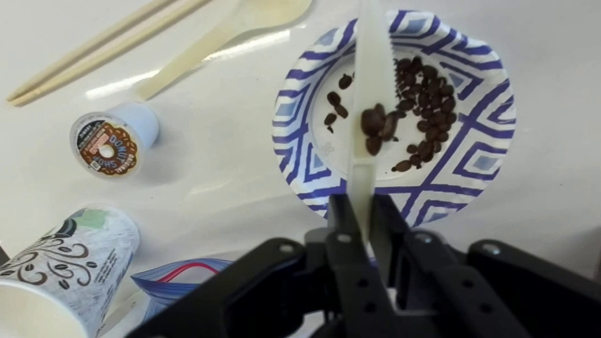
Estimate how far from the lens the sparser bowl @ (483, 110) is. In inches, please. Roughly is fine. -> It's 10 in away.
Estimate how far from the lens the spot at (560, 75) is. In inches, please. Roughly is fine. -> It's 11 in away.
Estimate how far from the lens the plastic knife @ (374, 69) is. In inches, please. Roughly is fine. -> It's 6 in away.
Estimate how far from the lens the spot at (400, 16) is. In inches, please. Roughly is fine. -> It's 9 in away.
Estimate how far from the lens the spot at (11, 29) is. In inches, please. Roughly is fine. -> It's 11 in away.
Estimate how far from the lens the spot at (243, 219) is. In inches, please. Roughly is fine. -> It's 13 in away.
